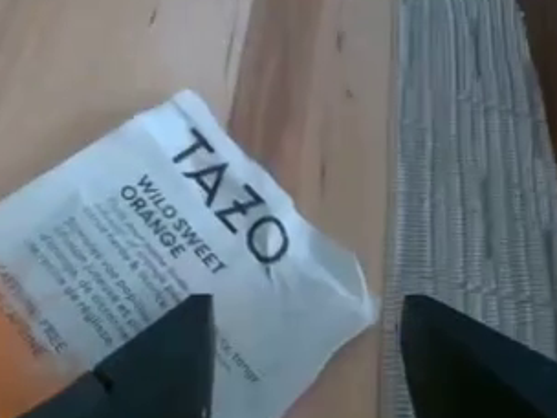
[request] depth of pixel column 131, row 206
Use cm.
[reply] 12.2 cm
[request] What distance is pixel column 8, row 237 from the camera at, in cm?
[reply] 11.3 cm
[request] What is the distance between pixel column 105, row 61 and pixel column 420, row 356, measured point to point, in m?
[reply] 0.096 m
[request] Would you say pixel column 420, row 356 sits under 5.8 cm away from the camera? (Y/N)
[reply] N
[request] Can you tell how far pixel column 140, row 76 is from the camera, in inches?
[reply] 5.5 in
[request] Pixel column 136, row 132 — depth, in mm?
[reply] 129 mm
